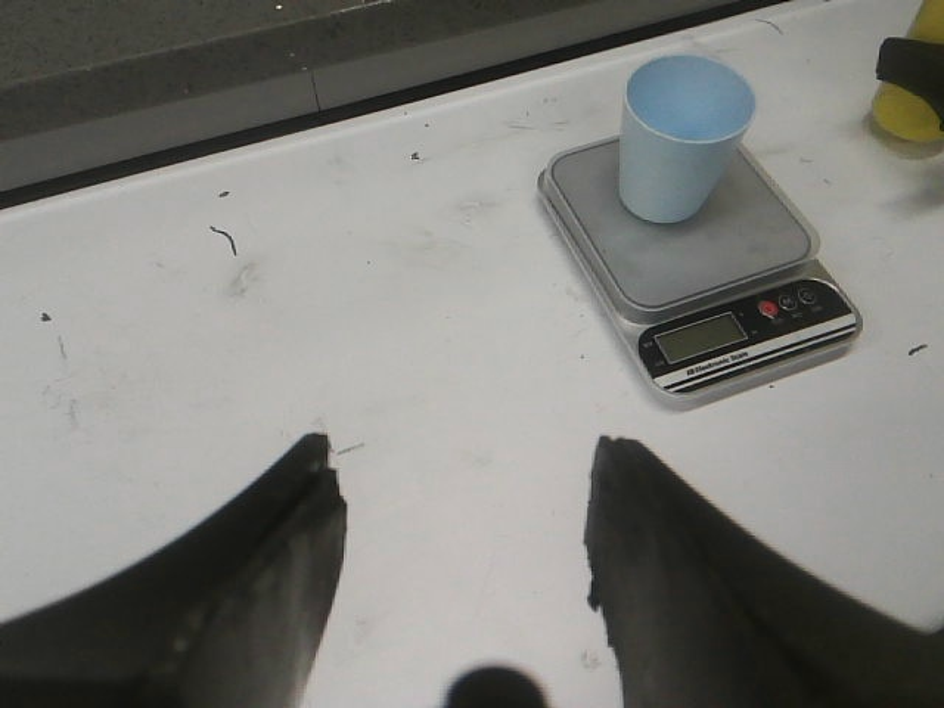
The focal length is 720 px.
- To drag the pale blue cup away from the yellow bottle @ (909, 117), should I pull it rightward in the picture?
- no
- Which side, right or left, should the arm veer to deliberately nudge the pale blue cup?
- right
